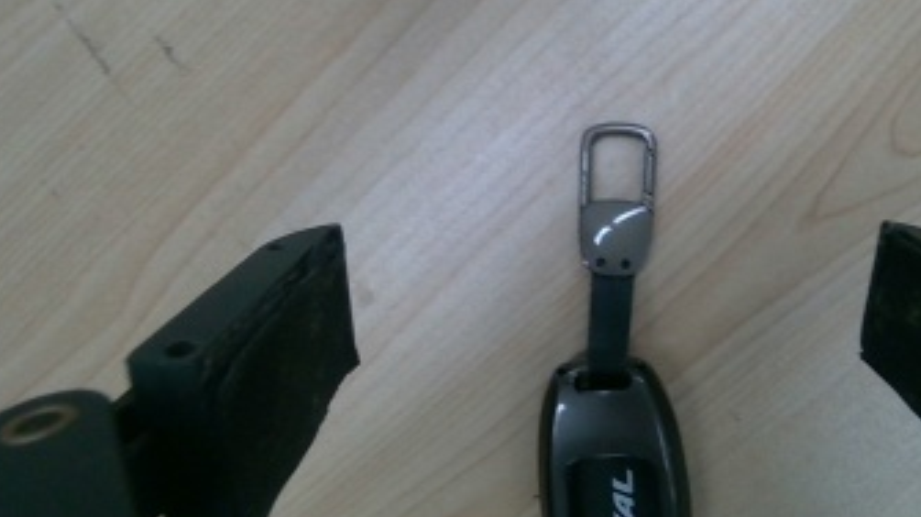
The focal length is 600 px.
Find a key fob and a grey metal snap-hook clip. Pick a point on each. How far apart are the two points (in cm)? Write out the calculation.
Key fob: pixel (617, 504), depth ~ 16.2 cm
Grey metal snap-hook clip: pixel (617, 221), depth ~ 16.7 cm
Gap across the image ~ 7.7 cm
Depth gap = 16.7 - 16.2 = 0.5 cm
Straight-line distance = sqrt(gap across the image**2 + depth gap**2) = sqrt(7.7**2 + 0.5**2) = 7.7 cm
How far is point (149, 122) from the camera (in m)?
0.19
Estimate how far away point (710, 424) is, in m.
0.17
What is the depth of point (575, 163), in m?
0.17
